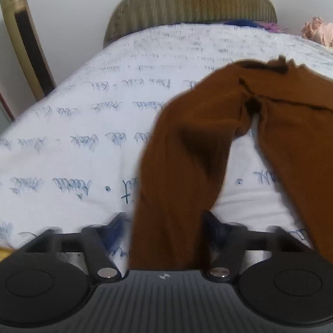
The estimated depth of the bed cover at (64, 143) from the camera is 8in.
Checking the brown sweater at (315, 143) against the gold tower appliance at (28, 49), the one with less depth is the brown sweater.
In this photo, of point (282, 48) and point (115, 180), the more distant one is point (282, 48).
